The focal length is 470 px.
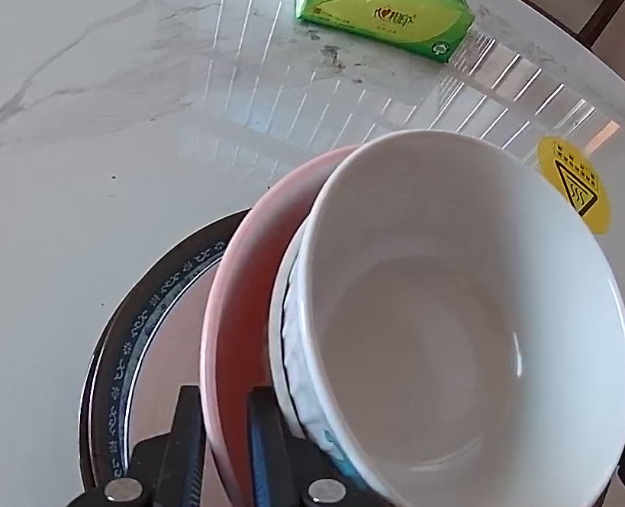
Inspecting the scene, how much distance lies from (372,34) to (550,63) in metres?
0.27

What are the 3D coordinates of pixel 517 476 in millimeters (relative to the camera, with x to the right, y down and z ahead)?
(70, 70, 131)

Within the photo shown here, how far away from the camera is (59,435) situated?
0.17m

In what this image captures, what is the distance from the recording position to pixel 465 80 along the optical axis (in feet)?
1.22

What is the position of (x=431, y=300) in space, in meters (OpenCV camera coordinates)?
(0.042, 0.016, 0.159)

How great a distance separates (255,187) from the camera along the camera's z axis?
251 millimetres

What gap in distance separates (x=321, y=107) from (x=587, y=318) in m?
0.21

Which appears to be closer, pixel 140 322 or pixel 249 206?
pixel 140 322

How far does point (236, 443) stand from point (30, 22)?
315 mm

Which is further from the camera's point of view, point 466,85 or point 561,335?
point 466,85

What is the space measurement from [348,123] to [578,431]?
8.96 inches

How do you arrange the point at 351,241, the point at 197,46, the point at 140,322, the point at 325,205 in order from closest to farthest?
the point at 325,205 → the point at 351,241 → the point at 140,322 → the point at 197,46

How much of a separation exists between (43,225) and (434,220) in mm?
179

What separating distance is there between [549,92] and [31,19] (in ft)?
1.55

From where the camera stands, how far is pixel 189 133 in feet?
0.83

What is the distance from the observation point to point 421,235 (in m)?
0.15

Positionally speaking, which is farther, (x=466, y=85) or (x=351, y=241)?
(x=466, y=85)

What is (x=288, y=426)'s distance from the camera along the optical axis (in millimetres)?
102

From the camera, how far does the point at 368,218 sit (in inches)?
5.43

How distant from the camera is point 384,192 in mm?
135

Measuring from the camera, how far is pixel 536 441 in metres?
0.14

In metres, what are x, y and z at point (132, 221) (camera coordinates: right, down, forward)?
(-0.089, -0.016, 0.219)

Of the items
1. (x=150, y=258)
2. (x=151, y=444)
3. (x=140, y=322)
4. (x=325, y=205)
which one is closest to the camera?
(x=151, y=444)
